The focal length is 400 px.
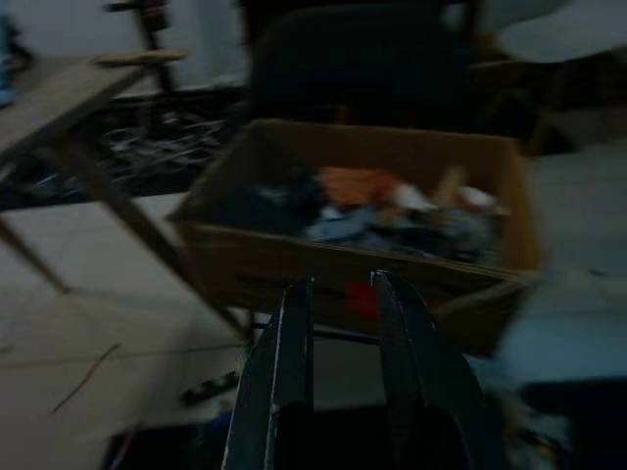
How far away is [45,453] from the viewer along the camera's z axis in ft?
3.047

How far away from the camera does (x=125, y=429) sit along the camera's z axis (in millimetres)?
951

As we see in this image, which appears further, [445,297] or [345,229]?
[345,229]

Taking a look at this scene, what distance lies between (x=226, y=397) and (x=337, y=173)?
61.9 centimetres

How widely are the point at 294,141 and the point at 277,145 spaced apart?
0.123ft

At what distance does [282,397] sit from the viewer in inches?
2.67

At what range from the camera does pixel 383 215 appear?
0.636m

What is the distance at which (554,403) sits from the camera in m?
0.906

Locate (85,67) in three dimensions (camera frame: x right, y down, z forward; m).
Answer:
(-0.356, -0.262, 0.637)

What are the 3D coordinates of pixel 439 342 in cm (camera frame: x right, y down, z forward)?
(2.5, 2.1, 8.0)

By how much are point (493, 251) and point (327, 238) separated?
257 millimetres

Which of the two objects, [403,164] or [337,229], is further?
[403,164]

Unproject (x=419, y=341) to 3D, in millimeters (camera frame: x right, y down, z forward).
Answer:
(21, 21, 79)

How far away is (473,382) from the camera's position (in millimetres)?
74

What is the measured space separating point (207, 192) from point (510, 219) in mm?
471

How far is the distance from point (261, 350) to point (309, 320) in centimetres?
1.2

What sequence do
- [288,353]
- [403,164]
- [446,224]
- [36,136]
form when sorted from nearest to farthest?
[288,353], [36,136], [446,224], [403,164]

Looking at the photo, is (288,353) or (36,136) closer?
(288,353)

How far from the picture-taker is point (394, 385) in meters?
0.083

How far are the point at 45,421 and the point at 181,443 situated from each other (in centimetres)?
36.3

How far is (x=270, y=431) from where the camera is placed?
2.51 inches

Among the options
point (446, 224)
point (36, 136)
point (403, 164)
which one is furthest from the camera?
point (403, 164)

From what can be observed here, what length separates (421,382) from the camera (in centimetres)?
7.1
